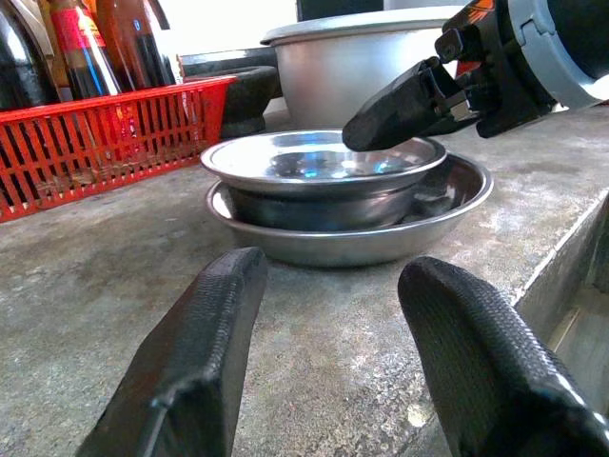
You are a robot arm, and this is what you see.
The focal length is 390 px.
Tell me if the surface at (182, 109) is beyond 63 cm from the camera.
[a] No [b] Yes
[a] No

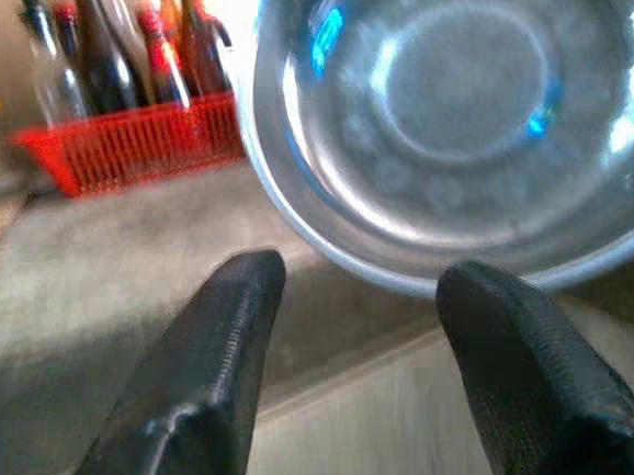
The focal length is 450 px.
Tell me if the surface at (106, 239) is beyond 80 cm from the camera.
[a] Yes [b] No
[b] No

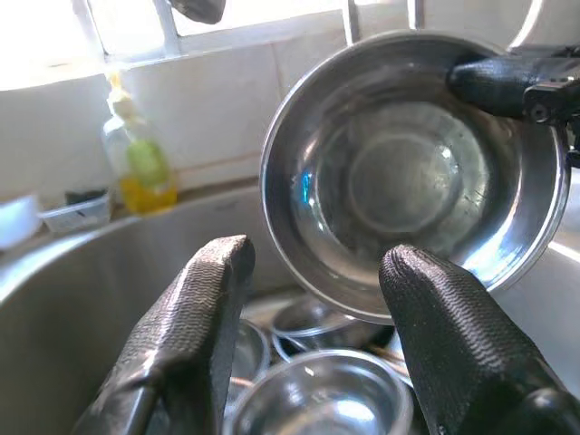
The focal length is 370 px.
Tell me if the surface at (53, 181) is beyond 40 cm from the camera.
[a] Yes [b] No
[a] Yes

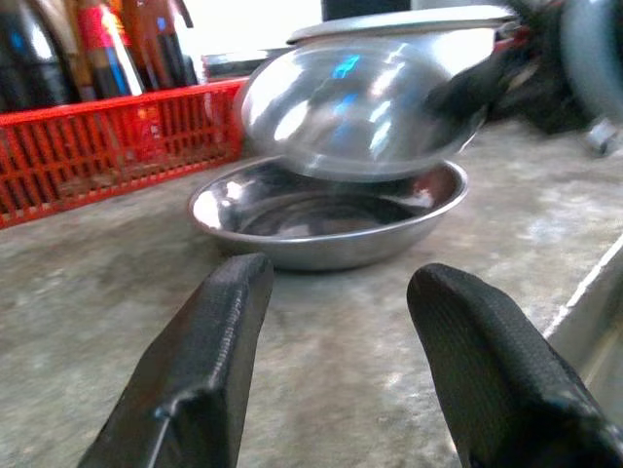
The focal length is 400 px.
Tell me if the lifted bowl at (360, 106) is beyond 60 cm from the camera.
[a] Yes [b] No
[b] No

